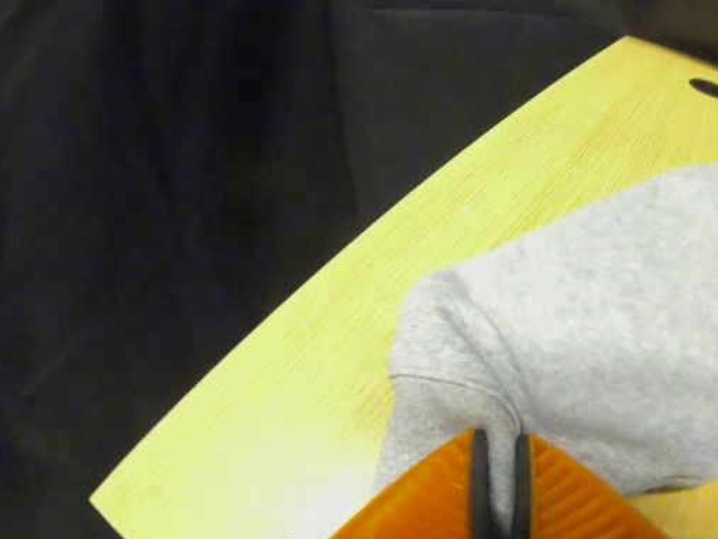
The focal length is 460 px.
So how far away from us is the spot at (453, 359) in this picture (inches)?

6.1 in

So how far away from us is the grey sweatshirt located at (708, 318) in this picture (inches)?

6.1 in

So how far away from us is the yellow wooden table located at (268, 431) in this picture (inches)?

7.0 in

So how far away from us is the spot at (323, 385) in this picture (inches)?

7.4 in

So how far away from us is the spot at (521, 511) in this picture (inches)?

3.5 in

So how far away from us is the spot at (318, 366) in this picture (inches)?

7.7 in

